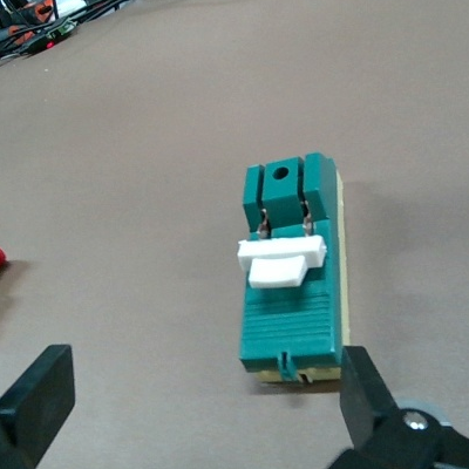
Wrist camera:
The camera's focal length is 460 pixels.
Give me a length estimate for the white slider.
Answer:
38 millimetres
